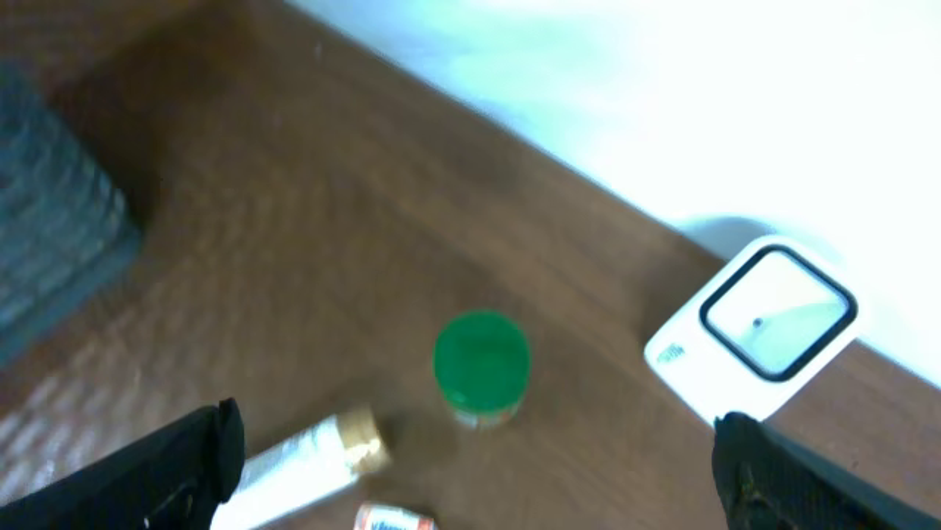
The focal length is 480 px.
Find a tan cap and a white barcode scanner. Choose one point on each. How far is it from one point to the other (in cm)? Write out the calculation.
Tan cap: at (363, 446), depth: about 33.0 cm
White barcode scanner: at (766, 324), depth: about 33.1 cm
Offset across the image: about 29.3 cm
Depth offset = 33.1 - 33.0 = 0.1 cm
Straight-line distance = sqrt(offset across the image^2 + depth offset^2) = sqrt(29.3^2 + 0.1^2) = 29.3 cm
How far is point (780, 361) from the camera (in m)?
0.322
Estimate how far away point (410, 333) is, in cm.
41.9
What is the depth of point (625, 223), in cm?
46.4
